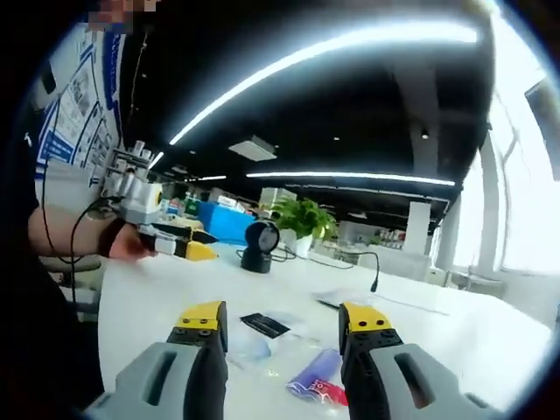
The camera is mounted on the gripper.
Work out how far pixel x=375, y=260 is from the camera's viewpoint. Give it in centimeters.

108.9 centimeters

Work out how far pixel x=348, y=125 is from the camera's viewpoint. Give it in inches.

107.0 inches

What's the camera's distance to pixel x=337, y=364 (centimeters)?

14.4 centimeters

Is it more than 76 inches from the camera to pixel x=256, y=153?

Yes

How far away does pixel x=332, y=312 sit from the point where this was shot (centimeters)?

30.0 centimeters

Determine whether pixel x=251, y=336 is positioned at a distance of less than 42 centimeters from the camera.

Yes

